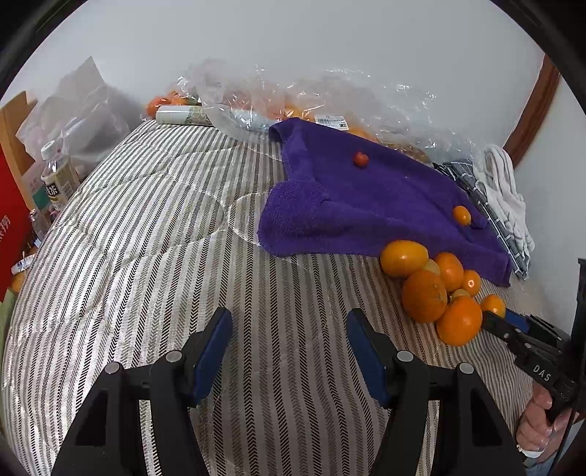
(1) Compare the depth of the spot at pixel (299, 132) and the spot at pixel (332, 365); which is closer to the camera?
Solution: The spot at pixel (332, 365)
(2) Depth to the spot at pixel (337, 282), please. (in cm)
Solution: 16.0cm
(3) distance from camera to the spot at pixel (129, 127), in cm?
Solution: 35.5cm
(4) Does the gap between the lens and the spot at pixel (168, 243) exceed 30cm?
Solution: No
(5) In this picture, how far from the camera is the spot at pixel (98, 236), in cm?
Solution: 12.9cm
